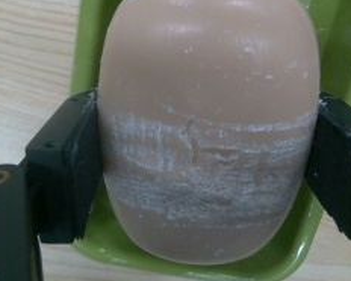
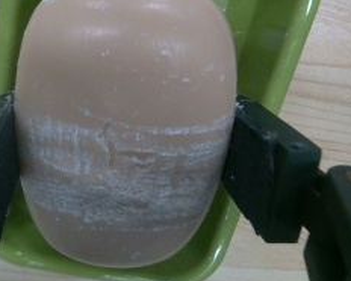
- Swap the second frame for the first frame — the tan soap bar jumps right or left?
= right
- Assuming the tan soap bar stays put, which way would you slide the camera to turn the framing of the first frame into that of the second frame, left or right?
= right
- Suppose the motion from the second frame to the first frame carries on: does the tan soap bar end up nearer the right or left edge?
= right
